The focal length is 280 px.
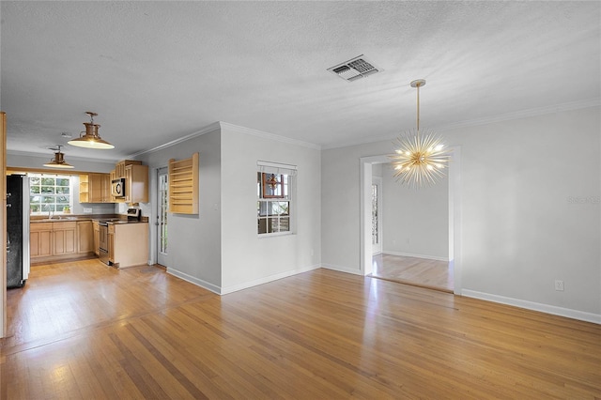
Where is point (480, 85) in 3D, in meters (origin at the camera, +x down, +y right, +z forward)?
(-1.13, 1.78, 2.81)

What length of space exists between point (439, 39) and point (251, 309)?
3.39 metres

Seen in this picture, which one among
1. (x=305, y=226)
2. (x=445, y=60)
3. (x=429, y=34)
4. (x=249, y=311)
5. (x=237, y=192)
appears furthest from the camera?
(x=305, y=226)

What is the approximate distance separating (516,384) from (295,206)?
392cm

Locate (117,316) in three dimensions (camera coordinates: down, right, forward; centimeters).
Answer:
(139, -217, 337)

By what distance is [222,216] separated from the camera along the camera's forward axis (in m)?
4.16

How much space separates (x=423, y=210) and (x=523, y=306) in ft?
11.0

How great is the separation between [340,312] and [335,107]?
2.52 metres

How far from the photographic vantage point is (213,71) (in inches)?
97.3

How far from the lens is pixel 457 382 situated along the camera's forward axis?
2127 mm

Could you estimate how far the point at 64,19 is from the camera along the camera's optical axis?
174 cm

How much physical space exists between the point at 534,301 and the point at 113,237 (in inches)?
283

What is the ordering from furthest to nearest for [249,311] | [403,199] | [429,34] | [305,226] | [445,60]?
[403,199]
[305,226]
[249,311]
[445,60]
[429,34]

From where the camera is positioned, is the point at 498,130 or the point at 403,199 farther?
the point at 403,199

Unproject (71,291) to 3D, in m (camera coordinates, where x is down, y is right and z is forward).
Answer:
(1.39, -3.47, 4.32)

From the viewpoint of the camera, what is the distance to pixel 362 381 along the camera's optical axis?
7.04 ft

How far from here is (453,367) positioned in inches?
91.4

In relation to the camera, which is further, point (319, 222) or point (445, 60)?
point (319, 222)

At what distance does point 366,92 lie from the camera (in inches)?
117

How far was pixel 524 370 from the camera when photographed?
228cm

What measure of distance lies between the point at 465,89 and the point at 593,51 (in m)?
0.92

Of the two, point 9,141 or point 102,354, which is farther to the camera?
point 9,141

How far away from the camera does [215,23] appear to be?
5.94ft
